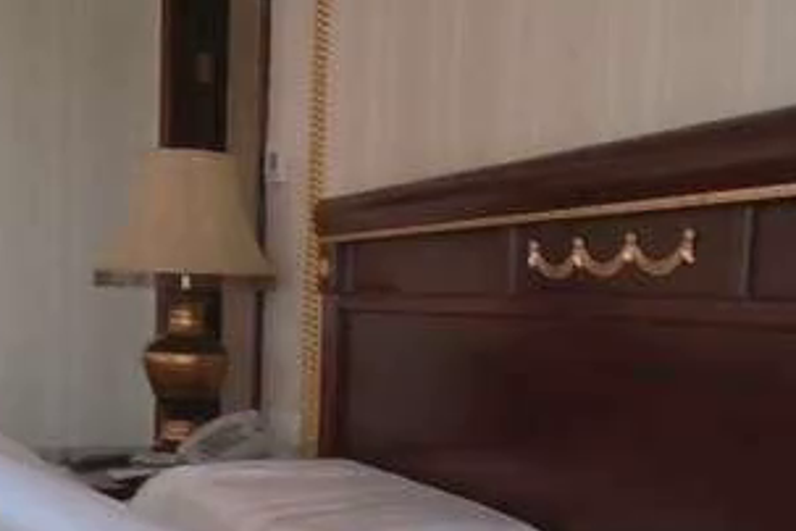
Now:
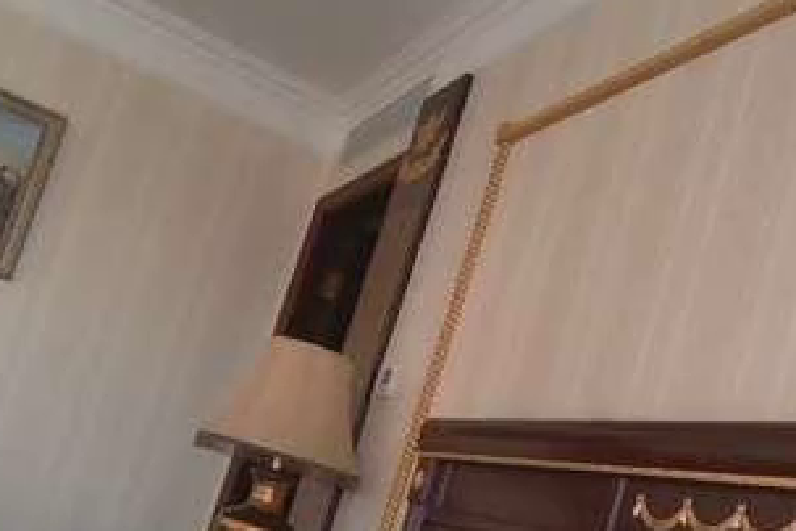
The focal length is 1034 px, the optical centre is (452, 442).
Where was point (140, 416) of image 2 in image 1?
[49, 260]
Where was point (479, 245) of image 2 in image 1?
out of view
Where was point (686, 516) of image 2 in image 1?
[580, 257]
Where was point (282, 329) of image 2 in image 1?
[165, 132]
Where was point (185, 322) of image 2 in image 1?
[62, 148]
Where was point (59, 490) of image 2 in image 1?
out of view
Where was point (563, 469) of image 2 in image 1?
[455, 229]
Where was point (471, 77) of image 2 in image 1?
out of view
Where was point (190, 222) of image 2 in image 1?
[31, 36]
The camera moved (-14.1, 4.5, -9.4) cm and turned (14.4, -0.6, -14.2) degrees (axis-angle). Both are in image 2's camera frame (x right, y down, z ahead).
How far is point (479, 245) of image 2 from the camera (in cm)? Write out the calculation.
Match in image 1: out of view, so can't triangulate
Estimated depth ≈ 258.7 cm
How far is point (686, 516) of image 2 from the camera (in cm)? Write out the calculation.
Match in image 1: (580, 257)
Lens distortion: small
With the camera's turn undone = (580, 257) rotated by (-14.4, 0.6, 14.2) degrees = (599, 554)
Parallax in x = 599 - 686 = -87 px
Pixels from centre = 599 - 452 = 147 px
Depth = (focal length × move right - pixels from centre × move ahead) / parallax = (1034 × (-14.1) - 147 × (-9.4)) / (-87) = (-14579.4 - (-1381.8)) / (-87) = -13197.6 / (-87) = 151.7 cm
